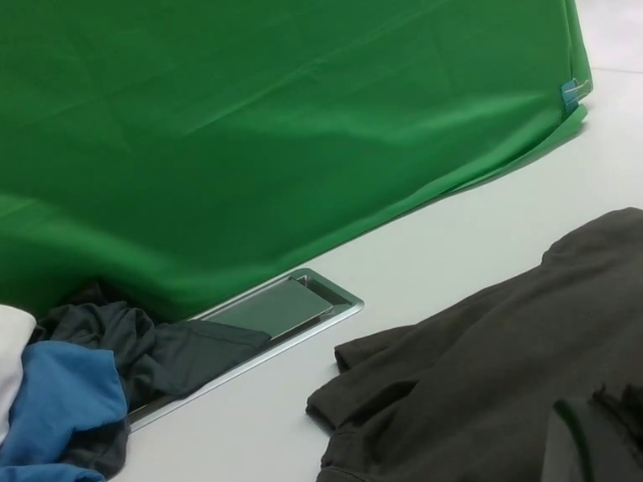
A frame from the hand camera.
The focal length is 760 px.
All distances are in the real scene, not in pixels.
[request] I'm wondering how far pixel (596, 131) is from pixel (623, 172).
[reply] 13.2 cm
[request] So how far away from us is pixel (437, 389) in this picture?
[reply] 46.4 cm
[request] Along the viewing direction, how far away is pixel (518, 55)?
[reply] 84.1 cm
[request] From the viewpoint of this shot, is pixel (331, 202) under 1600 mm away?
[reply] yep
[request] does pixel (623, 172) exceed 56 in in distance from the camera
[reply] nope
